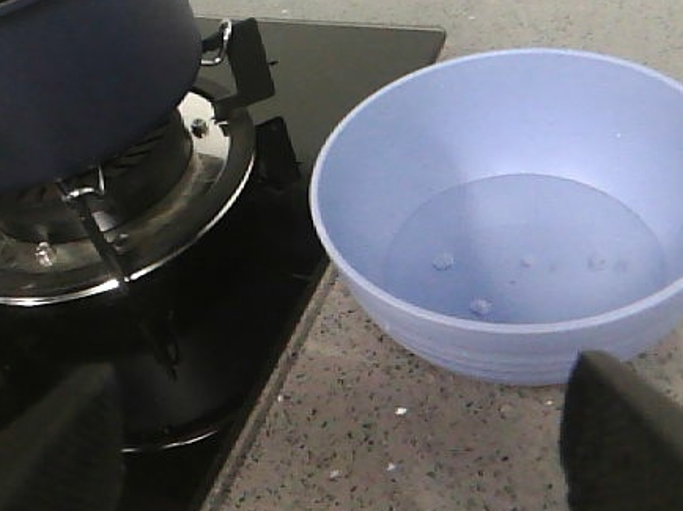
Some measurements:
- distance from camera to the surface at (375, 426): 29.6 cm.
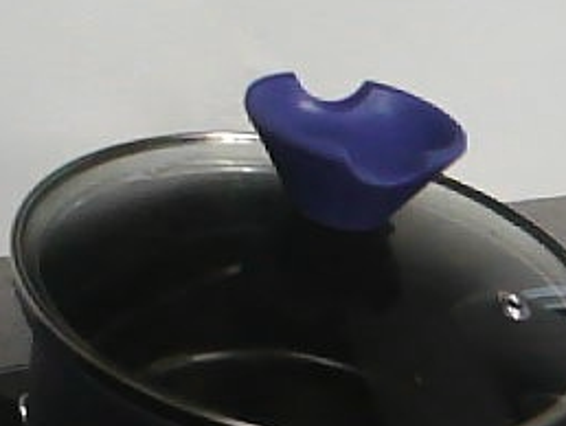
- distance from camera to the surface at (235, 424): 24.3 cm.
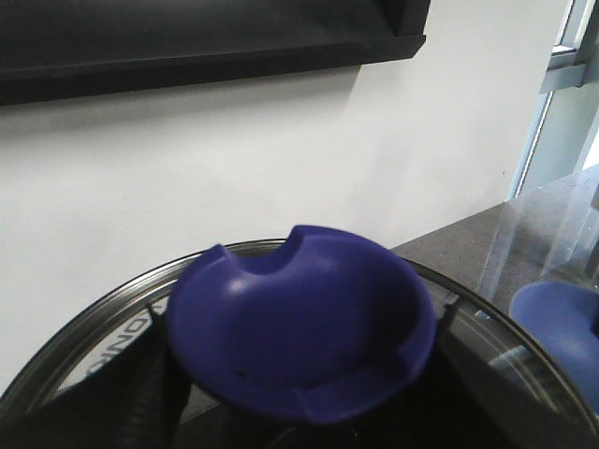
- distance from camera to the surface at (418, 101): 57.6 cm.
